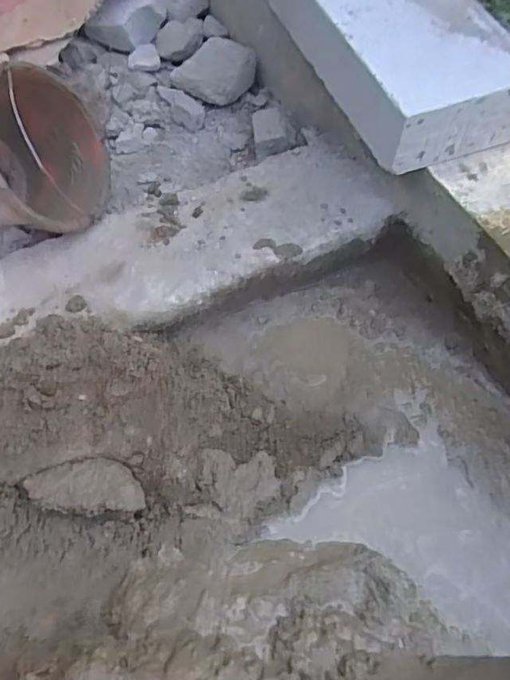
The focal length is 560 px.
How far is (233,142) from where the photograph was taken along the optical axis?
1060 mm

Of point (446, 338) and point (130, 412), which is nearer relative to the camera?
point (130, 412)

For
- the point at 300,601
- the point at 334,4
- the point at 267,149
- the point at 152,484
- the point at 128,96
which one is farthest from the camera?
the point at 128,96

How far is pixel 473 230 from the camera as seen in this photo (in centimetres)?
75.8

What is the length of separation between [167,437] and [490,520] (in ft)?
1.404

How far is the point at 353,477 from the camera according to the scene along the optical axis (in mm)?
773

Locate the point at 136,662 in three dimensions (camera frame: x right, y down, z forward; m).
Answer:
(-0.127, 0.342, 0.601)

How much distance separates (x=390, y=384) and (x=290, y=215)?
0.296 m

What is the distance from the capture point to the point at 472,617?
0.692 m

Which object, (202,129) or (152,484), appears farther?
(202,129)

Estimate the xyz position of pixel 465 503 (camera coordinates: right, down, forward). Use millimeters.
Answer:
(272, 212, 764)

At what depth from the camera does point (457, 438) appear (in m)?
0.807

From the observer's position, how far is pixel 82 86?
3.603ft

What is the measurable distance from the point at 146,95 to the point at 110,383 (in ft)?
2.306

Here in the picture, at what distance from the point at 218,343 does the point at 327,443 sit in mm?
227

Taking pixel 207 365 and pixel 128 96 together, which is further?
pixel 128 96

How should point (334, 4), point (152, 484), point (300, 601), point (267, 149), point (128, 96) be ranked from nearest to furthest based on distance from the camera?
point (300, 601) < point (152, 484) < point (334, 4) < point (267, 149) < point (128, 96)

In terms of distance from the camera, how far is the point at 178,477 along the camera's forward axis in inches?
28.76

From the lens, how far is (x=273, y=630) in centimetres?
64.9

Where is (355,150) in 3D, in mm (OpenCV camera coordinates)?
(167, -319, 953)

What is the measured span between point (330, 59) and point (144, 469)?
0.665m

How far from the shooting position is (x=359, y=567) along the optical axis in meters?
0.703

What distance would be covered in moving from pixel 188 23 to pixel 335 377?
0.924m
